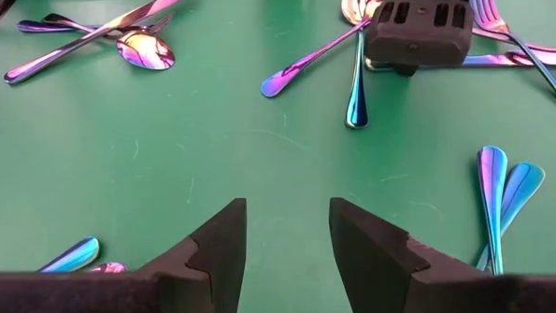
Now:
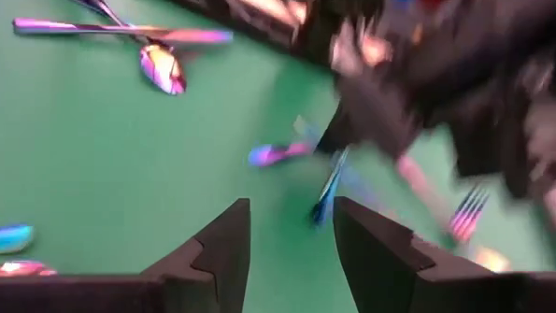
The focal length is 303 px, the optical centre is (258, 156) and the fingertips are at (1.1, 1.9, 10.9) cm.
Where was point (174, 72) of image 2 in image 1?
[160, 49]
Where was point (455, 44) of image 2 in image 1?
out of view
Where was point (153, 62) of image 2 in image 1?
[134, 48]
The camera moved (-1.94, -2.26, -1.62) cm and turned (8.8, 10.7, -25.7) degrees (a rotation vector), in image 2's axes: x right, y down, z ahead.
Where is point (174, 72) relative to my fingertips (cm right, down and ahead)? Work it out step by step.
Match in image 1: (160, 49)
Lens distortion: small
Corrected for the turn = (160, 49) rotated by (-8.8, -10.7, 25.7) degrees = (150, 48)
Shift in x = 150 - 174 = -24 px
Pixels from centre = 150 - 258 = -108 px
Depth = (focal length * move right - pixels from centre * move ahead) / shift = (303 * (-1.94) - (-108) * (-1.62)) / (-24) = (-587.82 - 174.96) / (-24) = -762.78 / (-24) = 31.8 cm
Right of the camera = (x - centre x) * depth / focal length = (174 - 258) * 31.8 / 303 = -8.8 cm
Down from the camera = (y - centre y) * depth / focal length = (72 - 156) * 31.8 / 303 = -8.8 cm
From the fingertips = (right, down, depth) - fingertips = (-8.8, -8.8, 31.8) - (1.1, 1.9, 10.9) = (-9.9, -10.7, 20.9) cm
Between the fingers? no
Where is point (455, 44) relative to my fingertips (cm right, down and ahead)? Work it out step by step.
Match in image 1: out of view, so can't triangulate
Estimated depth ≈ 18.3 cm
Right of the camera ≈ 12.0 cm
Down from the camera ≈ -6.9 cm
From the fingertips = (right, down, depth) - fingertips = (12.0, -6.9, 18.3) - (1.1, 1.9, 10.9) = (10.9, -8.8, 7.4) cm
Between the fingers? no
